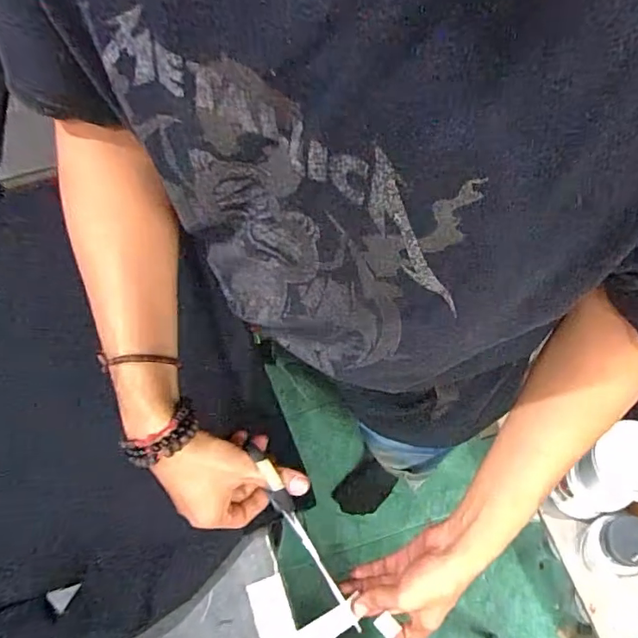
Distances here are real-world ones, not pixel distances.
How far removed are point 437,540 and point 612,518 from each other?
659mm

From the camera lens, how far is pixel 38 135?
2.784 ft

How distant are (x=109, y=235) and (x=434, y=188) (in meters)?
0.296

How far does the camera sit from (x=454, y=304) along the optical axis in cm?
26.6

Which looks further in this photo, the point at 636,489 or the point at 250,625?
the point at 636,489

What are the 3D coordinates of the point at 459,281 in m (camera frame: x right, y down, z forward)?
(0.070, -0.017, 0.246)

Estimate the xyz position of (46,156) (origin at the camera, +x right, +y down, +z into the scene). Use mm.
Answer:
(-391, -231, 851)

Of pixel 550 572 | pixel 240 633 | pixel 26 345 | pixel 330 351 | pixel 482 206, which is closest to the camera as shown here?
pixel 482 206

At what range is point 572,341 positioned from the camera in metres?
0.377

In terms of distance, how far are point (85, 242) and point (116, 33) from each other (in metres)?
0.208

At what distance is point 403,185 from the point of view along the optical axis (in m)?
0.212

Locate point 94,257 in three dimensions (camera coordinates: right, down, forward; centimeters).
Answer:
(-16.8, -4.3, 43.0)

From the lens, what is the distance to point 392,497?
1.341 m

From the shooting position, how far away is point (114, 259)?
16.59 inches

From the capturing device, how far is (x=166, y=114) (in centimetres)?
27.8

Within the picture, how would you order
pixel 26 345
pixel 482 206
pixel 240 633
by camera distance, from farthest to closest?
pixel 26 345, pixel 240 633, pixel 482 206

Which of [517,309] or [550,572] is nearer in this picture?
[517,309]

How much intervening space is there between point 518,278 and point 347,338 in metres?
0.157

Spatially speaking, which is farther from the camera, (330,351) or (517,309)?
(330,351)

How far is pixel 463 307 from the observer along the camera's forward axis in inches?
10.50

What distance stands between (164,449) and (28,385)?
14.61 inches

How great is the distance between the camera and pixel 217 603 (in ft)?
1.576

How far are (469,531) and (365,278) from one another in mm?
267
